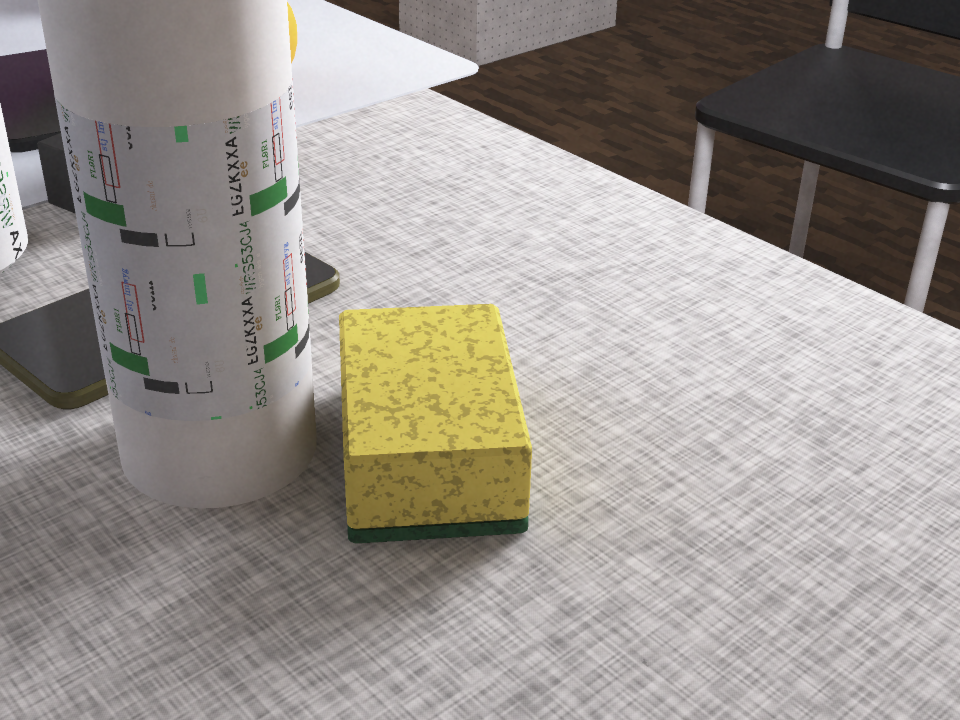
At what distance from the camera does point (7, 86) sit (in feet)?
2.544

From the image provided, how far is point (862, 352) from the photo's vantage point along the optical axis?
55.4cm

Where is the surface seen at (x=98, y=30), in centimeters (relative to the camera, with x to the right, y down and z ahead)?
(-11.1, -9.6, 36.0)

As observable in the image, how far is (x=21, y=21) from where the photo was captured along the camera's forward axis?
904mm

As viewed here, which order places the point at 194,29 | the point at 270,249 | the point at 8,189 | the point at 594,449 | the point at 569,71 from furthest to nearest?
the point at 569,71, the point at 8,189, the point at 594,449, the point at 270,249, the point at 194,29

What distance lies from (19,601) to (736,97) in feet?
5.498

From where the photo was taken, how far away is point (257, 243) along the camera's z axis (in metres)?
0.409

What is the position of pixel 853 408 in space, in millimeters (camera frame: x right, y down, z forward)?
(156, 20, 518)

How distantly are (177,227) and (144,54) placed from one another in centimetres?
5.7

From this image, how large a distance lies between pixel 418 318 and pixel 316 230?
16.5 centimetres

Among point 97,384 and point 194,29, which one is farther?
point 97,384

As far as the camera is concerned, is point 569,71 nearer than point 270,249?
No

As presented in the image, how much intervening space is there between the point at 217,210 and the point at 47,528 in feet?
0.460

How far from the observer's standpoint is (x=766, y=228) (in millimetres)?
2557

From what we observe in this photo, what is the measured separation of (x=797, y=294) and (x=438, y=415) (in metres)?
0.233

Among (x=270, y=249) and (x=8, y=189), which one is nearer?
(x=270, y=249)

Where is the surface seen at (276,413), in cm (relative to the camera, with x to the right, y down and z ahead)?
(-7.4, 1.9, 44.9)

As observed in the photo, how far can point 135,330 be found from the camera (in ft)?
1.371

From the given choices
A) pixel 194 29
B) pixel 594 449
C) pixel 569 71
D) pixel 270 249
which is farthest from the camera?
pixel 569 71

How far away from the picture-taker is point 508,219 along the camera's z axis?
65.7 cm

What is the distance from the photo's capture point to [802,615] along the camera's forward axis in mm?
417

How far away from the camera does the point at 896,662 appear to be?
0.400m

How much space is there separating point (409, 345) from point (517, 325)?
0.099 metres
